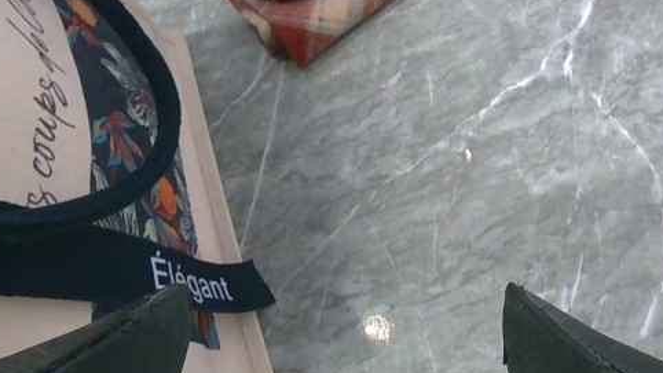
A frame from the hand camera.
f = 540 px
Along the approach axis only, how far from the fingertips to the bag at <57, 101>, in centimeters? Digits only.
13.2
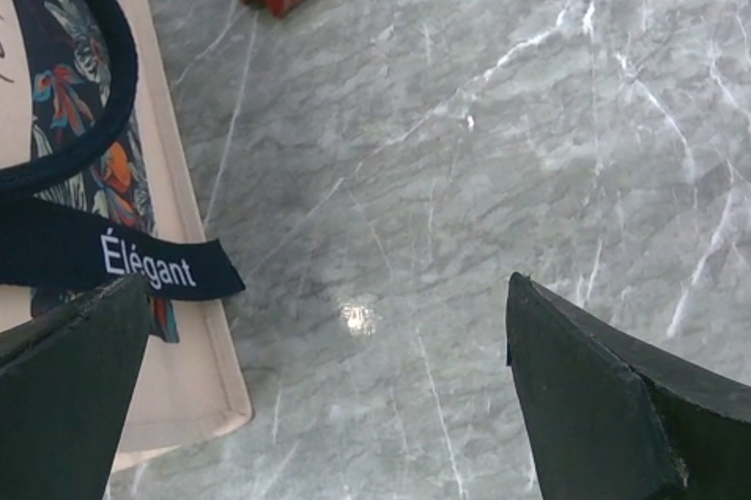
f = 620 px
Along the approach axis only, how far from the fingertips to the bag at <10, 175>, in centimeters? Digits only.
6.9
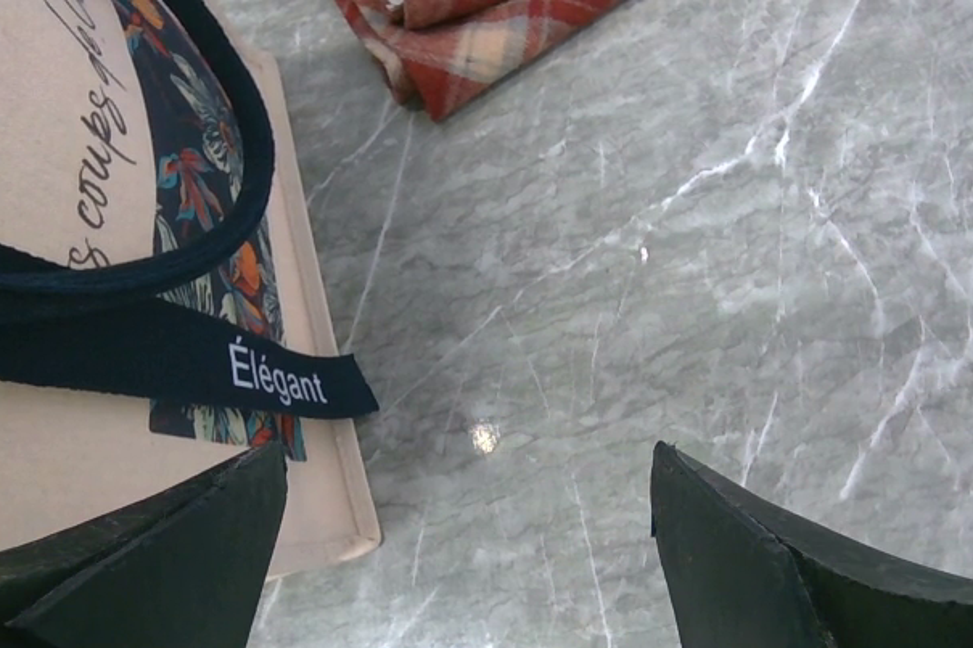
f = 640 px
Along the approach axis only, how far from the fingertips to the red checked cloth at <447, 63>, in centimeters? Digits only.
29.8
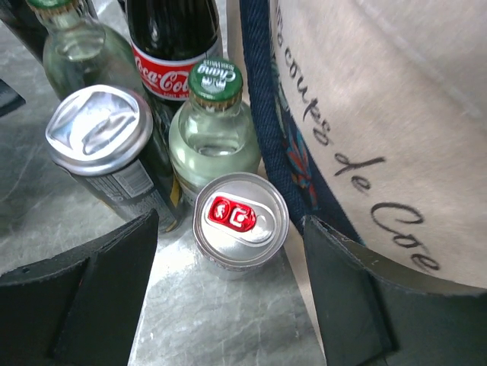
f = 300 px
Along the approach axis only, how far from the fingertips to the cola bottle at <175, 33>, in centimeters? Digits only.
8.7
